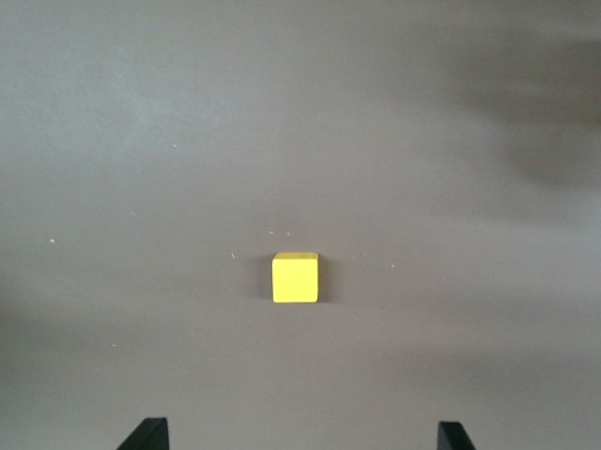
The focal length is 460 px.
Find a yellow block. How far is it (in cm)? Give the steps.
Pixel: (296, 278)
Endpoints: (295, 252), (295, 302)
Apparent span = 302 − 252 = 50 px
True span ≈ 5.7 cm
Distance = focal length × true span ÷ apparent span = 460 × 5.7 ÷ 50 = 52.4 cm
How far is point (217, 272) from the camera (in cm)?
55.7
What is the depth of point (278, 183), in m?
0.54
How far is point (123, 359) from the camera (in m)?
0.58
